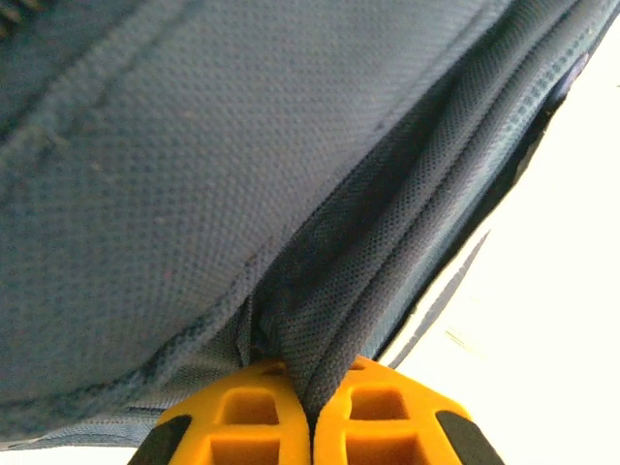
The estimated distance from the student bag @ [194, 175] to pixel [129, 222] is 0.010 m.
The student bag @ [194, 175] sits 0.051 m from the camera.
Along the camera's viewing axis, pixel [312, 160] is 0.061 m out.
The distance between the camera and pixel [312, 172] comes out to 0.062 m.
Between pixel [156, 379] and pixel [608, 299], the object deeper in the scene is pixel [608, 299].
